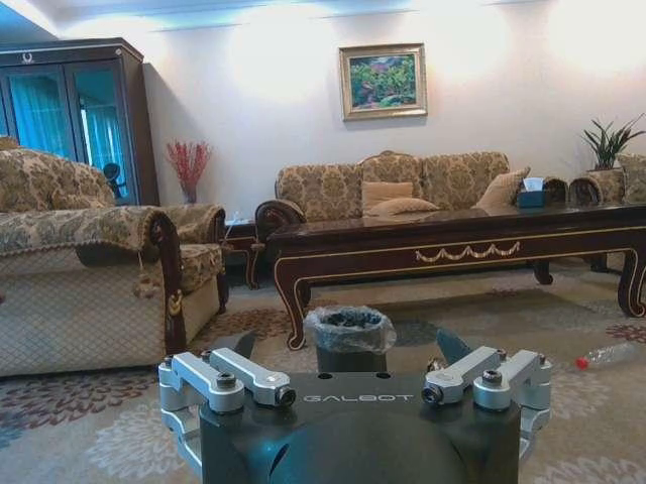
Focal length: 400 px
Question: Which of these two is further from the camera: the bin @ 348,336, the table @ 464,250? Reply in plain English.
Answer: Of the pair the bin @ 348,336 and the table @ 464,250, the one farther out is the table.

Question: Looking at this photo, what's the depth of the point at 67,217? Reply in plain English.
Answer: Measured from the camera, the point at 67,217 is 1.4 metres away.

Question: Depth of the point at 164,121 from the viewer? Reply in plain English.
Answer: Relative to the camera, the point at 164,121 sits at a depth of 3.7 metres.

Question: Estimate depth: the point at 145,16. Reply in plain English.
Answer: The depth of the point at 145,16 is 3.6 metres.

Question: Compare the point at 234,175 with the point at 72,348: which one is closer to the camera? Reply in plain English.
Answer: Between the point at 234,175 and the point at 72,348, the lens is nearest to the point at 72,348.

